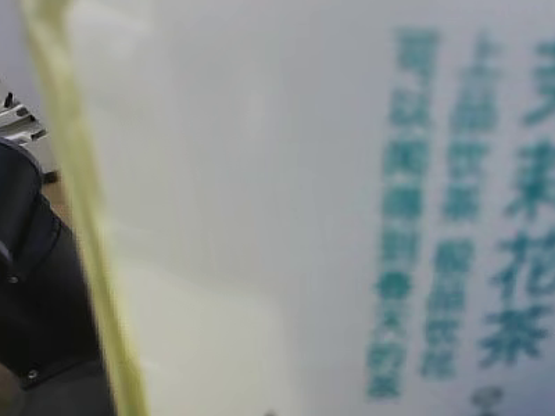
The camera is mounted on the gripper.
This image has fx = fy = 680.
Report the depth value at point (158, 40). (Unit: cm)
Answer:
Roughly 4.5 cm.
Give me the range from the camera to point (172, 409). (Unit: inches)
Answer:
It's 2.5 in away.
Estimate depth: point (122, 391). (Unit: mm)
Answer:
68 mm, roughly.
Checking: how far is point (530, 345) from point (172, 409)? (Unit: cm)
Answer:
The distance is about 3.3 cm.
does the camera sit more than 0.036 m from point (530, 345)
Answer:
Yep.
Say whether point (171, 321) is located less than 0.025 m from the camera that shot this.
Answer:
Nope.
